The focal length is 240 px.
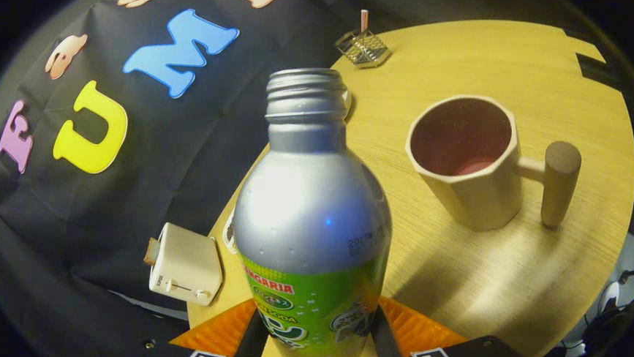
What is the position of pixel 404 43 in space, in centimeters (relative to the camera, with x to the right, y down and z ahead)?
(21.6, -40.2, 48.7)

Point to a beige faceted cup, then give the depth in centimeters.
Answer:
[466, 159], 19.6 centimeters

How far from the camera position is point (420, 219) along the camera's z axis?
240 millimetres

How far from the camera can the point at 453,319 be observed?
0.151 metres

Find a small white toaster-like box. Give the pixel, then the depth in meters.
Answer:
(185,266), 0.396 meters

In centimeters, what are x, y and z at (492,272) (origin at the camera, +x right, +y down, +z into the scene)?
(15.5, 8.9, 15.2)

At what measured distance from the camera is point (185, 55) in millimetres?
585

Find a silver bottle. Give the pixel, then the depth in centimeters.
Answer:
[312,225], 7.2 centimeters

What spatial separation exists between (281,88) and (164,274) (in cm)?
47.8

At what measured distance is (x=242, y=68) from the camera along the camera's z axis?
27.02 inches

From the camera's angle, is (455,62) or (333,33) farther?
(333,33)

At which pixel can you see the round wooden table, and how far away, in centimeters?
(502, 284), 13.9 centimeters

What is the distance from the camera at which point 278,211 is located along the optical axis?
74 millimetres

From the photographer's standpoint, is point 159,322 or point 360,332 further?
point 159,322

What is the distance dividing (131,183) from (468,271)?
0.843 metres

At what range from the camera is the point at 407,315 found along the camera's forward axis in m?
0.102

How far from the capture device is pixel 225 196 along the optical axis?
756mm

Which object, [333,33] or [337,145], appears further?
[333,33]

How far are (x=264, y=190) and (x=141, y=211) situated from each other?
2.567 ft

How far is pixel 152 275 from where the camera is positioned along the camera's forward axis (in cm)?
38.0

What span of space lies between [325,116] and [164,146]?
733 millimetres

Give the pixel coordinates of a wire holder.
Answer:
(362, 47)

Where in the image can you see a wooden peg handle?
(559, 181)
